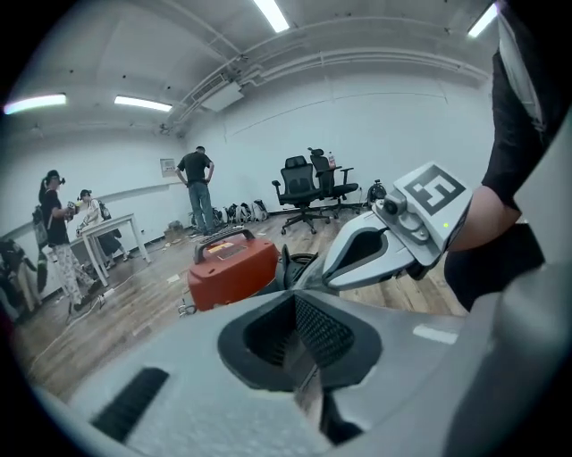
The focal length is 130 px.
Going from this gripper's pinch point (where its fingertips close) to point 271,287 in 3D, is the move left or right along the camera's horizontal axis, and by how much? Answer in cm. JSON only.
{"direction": "left", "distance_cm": 4.2}

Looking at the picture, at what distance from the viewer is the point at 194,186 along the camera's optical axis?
217.5cm

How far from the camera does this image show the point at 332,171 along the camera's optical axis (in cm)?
193.4

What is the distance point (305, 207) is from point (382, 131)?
2152 mm

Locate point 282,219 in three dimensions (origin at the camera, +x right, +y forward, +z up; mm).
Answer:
(-148, 2637, 123)

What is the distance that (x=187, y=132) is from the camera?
3.37 metres

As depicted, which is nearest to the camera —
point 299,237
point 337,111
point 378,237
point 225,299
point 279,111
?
point 378,237

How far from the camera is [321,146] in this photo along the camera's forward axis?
2.41m

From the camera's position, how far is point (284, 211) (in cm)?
308.2

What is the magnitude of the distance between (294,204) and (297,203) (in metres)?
0.16

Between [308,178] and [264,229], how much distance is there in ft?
3.53

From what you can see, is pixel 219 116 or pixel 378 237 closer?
pixel 378 237

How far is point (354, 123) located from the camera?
2.06 metres

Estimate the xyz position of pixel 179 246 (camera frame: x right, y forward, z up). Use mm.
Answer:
(-1978, 1995, -383)

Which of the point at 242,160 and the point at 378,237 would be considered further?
the point at 242,160

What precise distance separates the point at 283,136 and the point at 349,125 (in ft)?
4.45

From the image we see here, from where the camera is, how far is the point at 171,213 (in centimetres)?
329.7

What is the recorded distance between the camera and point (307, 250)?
3.971 ft

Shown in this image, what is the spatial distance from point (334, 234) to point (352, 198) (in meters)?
1.44

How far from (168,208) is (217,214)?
175.3 cm

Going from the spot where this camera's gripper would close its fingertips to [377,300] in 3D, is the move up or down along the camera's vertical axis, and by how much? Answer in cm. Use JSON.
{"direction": "down", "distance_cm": 30.5}

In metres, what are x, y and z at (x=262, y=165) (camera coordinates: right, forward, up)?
(-0.645, 2.922, 1.377)

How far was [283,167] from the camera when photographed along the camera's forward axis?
2779 mm

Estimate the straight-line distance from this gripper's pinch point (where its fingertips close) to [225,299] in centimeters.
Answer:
15.9

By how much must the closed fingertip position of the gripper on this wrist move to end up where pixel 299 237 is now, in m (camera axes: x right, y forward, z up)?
(0.101, 1.438, -0.091)

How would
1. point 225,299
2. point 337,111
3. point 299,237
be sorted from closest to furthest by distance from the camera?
1. point 225,299
2. point 299,237
3. point 337,111
